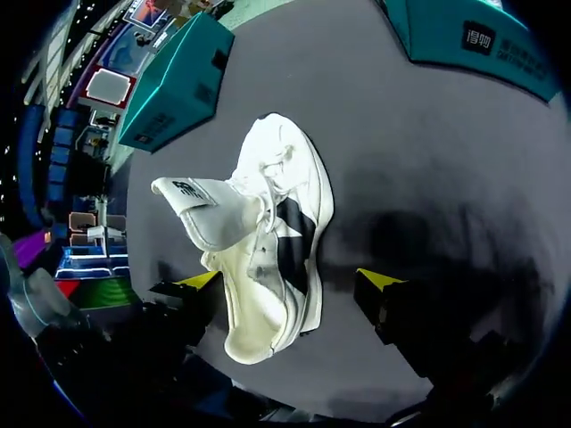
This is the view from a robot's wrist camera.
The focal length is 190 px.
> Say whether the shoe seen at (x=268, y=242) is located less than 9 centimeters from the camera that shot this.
No
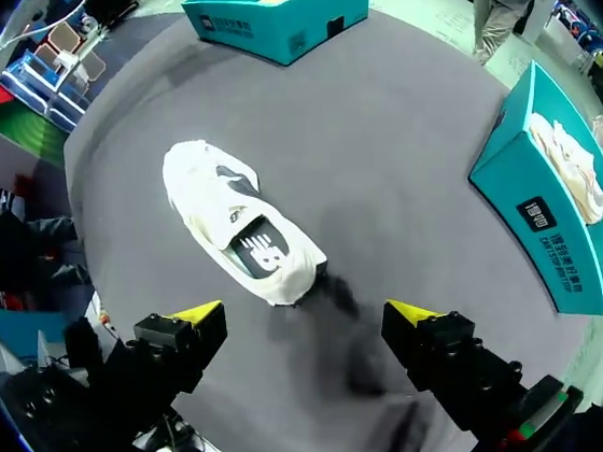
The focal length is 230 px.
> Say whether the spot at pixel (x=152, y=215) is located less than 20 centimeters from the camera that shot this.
No
